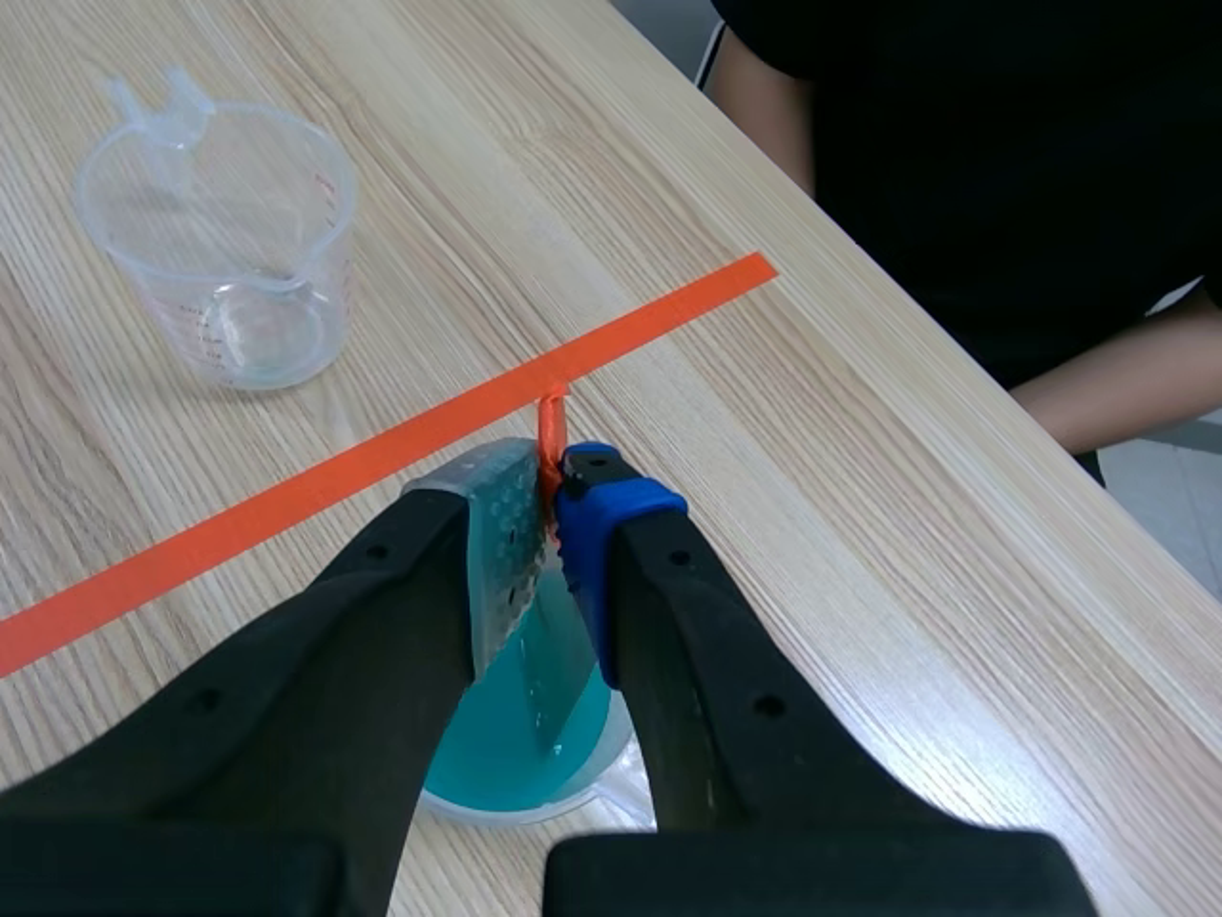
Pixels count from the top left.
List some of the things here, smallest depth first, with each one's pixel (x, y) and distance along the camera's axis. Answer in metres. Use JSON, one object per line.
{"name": "cup with teal liquid", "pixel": [491, 767], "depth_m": 0.261}
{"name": "orange tape strip", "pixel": [83, 608], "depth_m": 0.273}
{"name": "clear plastic measuring cup", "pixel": [230, 222], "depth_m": 0.344}

